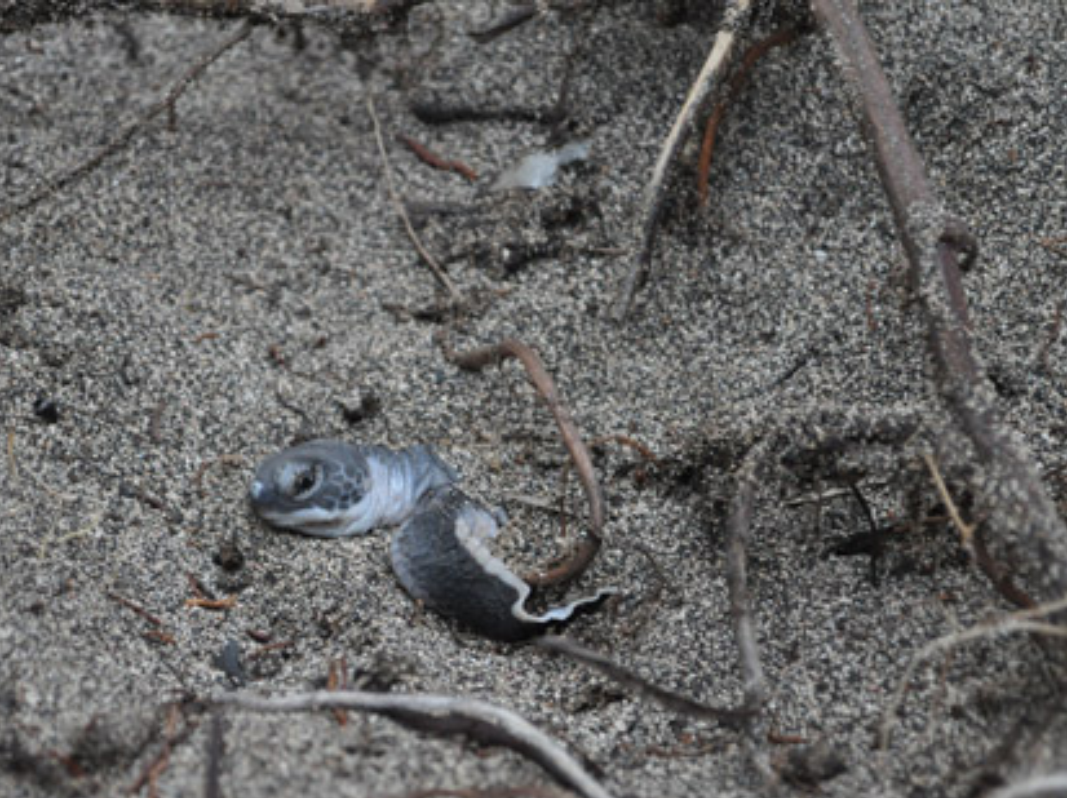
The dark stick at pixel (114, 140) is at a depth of 25.9 cm.
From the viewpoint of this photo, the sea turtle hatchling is 22.4 cm away.
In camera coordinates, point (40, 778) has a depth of 18.2 cm.
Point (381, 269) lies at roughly 26.2 cm from the camera.
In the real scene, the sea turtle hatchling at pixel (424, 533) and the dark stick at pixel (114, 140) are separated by 8.1 cm, point to point.
